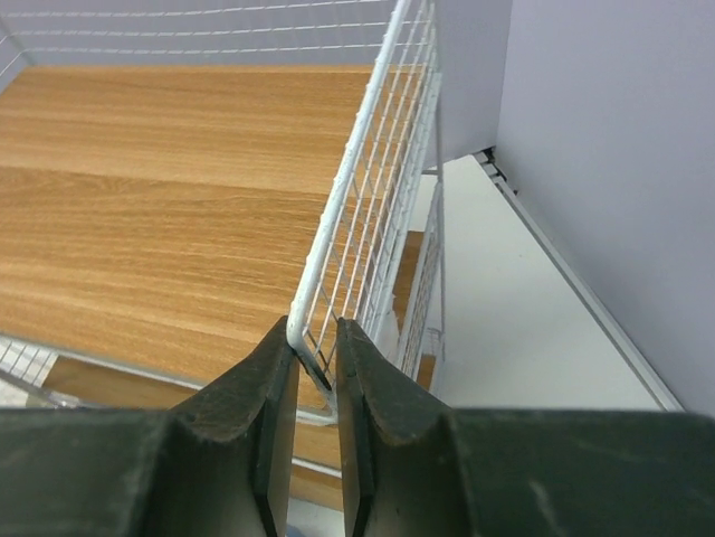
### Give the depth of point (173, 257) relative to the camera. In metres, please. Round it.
0.22 m or so.

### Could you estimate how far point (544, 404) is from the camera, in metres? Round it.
About 0.56 m.

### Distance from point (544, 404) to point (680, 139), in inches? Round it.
About 12 in, straight-line.

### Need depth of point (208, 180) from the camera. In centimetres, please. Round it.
Maybe 24 cm.

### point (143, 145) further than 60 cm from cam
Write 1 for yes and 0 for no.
0

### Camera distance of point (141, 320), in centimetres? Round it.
The depth is 20 cm.

